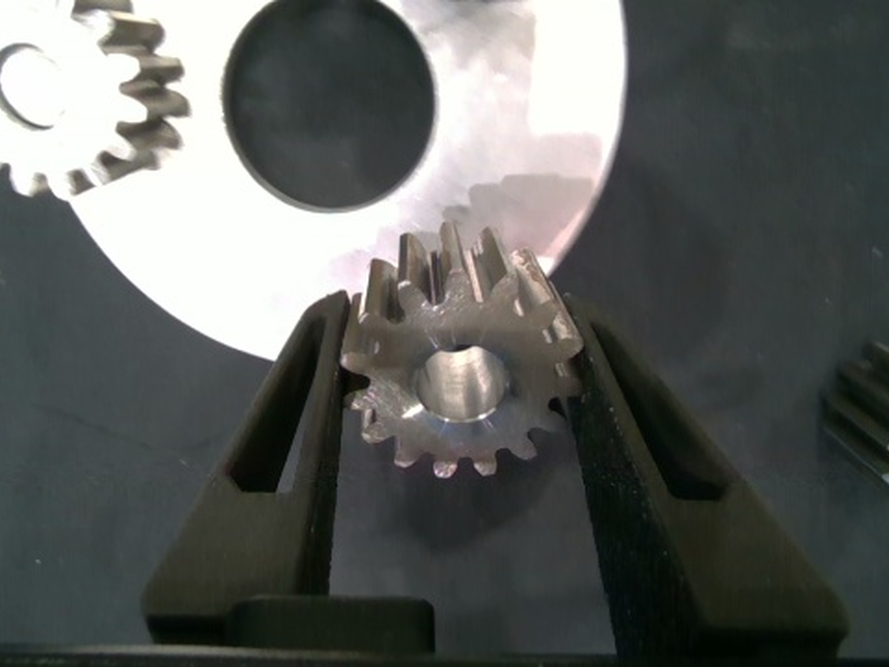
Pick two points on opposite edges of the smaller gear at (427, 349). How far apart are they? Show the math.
Physical size ≈ 3.8 cm
Endpoints: (344, 343), (569, 361)
Size in the image = √((569 − 344)² + (361 − 343)²) = 226 px
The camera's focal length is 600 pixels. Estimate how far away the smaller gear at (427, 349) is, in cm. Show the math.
Distance from the camera = focal length × physical size / size in the image = 600 × 3.8 / 226 = 10.1 cm
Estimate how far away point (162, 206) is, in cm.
15.1
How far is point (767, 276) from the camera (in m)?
0.17
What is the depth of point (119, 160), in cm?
12.7
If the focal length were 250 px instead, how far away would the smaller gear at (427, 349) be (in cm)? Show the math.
Distance from the camera = focal length × physical size / size in the image = 250 × 3.8 / 226 = 4.2 cm
